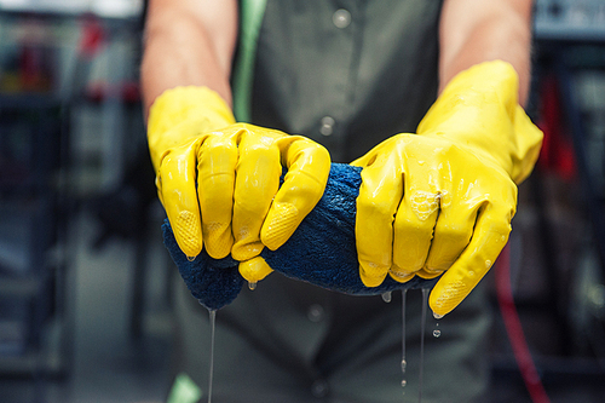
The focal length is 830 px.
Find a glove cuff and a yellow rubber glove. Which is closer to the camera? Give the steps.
Glove cuff: at (487, 117), depth ≈ 92.2 cm
Yellow rubber glove: at (447, 186), depth ≈ 81.2 cm
Depths: 81.2 < 92.2
Closer to the camera: yellow rubber glove
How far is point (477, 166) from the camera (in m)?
0.831
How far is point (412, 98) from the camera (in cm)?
123.3
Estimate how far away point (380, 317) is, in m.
1.239
